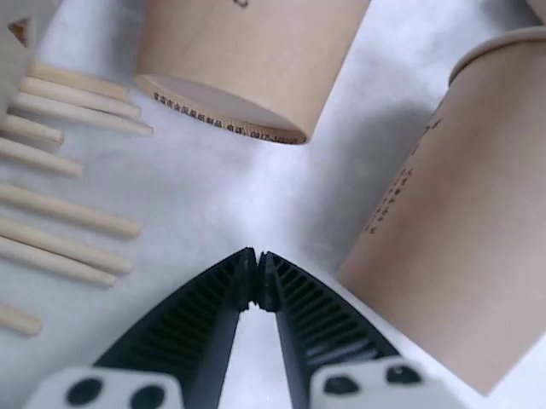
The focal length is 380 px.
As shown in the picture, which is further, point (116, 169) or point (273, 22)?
point (116, 169)

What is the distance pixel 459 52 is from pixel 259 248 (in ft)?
0.382

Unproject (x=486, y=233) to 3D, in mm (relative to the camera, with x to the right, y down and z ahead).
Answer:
(53, 7, 99)

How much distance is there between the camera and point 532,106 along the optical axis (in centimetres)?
10.0

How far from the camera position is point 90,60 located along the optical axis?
0.136 m

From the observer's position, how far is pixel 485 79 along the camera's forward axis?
0.372 feet

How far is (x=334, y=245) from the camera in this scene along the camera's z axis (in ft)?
0.492

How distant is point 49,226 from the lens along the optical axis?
130 millimetres

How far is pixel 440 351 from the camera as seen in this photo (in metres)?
0.098

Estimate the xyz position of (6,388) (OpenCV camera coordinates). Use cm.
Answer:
(-9.1, 6.1, 12.5)

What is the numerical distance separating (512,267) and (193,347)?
0.080m

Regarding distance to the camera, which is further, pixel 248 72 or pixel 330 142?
pixel 330 142

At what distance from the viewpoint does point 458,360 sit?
0.097 meters

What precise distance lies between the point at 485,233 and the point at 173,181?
0.102 meters

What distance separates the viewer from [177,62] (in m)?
0.098

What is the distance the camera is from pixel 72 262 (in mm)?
130

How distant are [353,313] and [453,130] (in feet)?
0.202

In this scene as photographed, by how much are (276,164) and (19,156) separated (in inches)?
3.43

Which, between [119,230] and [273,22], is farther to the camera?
[119,230]

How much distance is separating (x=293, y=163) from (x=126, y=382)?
0.096m

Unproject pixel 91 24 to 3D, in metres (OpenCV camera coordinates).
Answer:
(-0.066, -0.063, 0.134)
